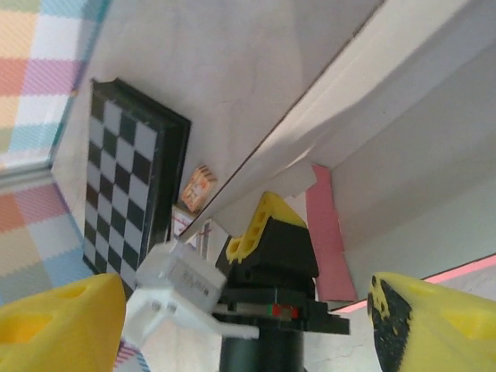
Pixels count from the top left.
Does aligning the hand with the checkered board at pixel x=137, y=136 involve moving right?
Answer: no
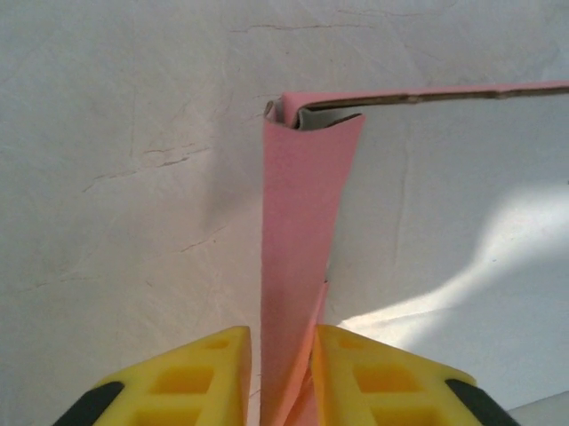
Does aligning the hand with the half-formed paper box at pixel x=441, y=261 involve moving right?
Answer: yes
